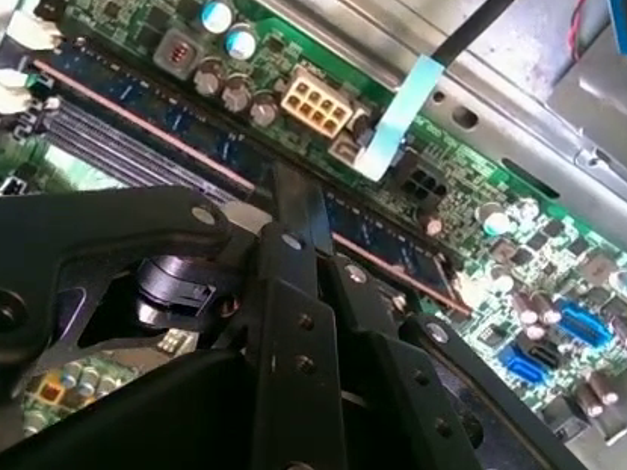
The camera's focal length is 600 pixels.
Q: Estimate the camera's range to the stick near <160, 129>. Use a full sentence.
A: The stick near <160, 129> appears at a camera distance of 0.150 m.
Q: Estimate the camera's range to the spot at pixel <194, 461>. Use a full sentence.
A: The spot at pixel <194, 461> appears at a camera distance of 0.069 m.
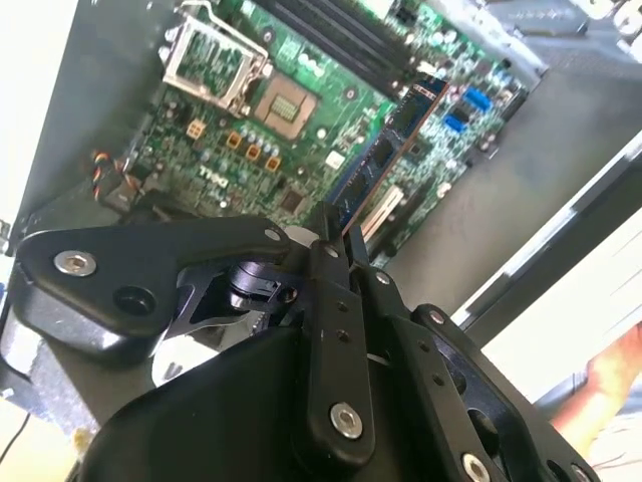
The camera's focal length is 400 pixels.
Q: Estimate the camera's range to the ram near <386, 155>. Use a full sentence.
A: The ram near <386, 155> appears at a camera distance of 0.141 m.
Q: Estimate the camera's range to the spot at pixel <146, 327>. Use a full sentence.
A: The spot at pixel <146, 327> appears at a camera distance of 0.066 m.
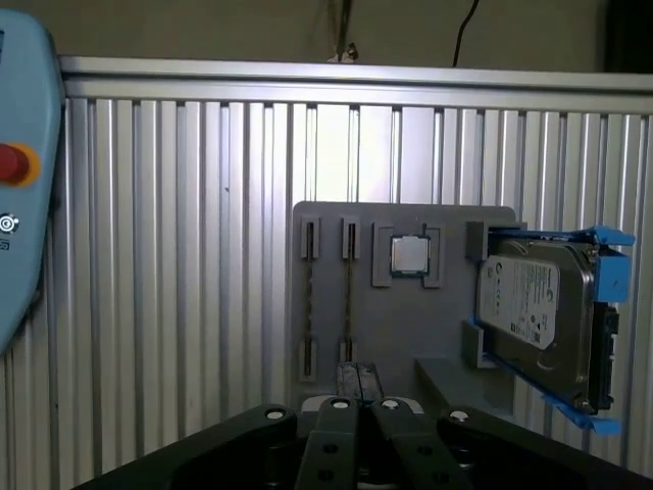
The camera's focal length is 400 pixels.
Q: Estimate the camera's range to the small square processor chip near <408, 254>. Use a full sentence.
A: The small square processor chip near <408, 254> appears at a camera distance of 0.359 m.
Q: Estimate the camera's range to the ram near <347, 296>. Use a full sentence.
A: The ram near <347, 296> appears at a camera distance of 0.369 m.
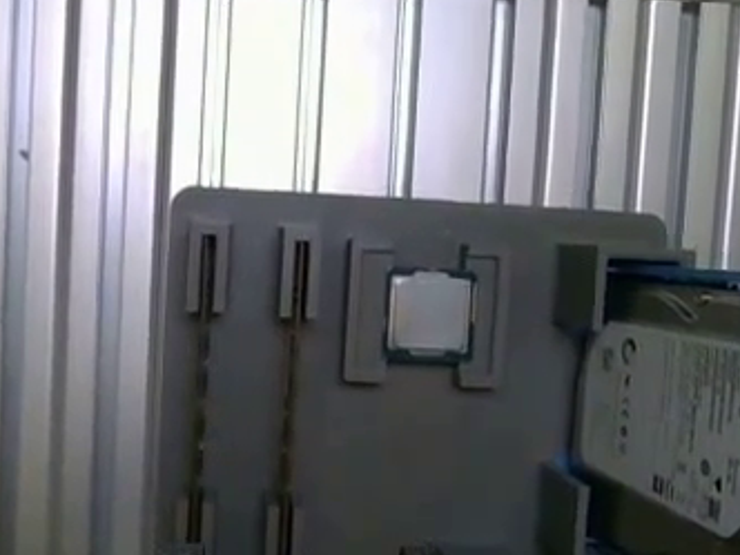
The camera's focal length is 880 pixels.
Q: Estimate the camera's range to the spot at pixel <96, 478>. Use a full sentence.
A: The spot at pixel <96, 478> appears at a camera distance of 0.354 m.
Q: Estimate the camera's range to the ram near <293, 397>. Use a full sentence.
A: The ram near <293, 397> appears at a camera distance of 0.357 m.
